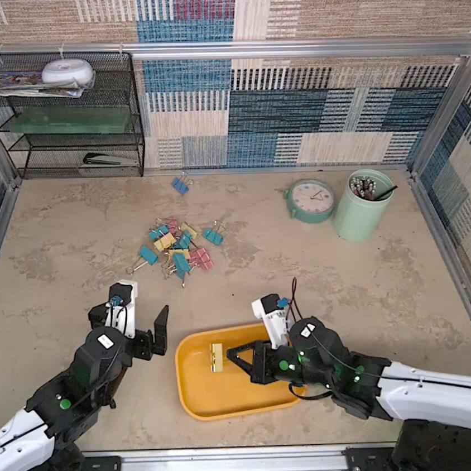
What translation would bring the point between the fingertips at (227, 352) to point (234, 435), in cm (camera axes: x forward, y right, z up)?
0.6, 1.3, -15.8
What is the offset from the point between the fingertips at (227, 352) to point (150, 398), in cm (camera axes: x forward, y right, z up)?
5.0, -15.0, -10.7
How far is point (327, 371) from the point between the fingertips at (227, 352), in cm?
21.4
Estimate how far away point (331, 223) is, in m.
1.104
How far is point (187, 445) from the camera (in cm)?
79.1
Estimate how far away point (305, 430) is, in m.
0.802
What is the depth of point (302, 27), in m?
0.942
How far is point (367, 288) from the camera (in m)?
0.988
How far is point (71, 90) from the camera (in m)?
0.817
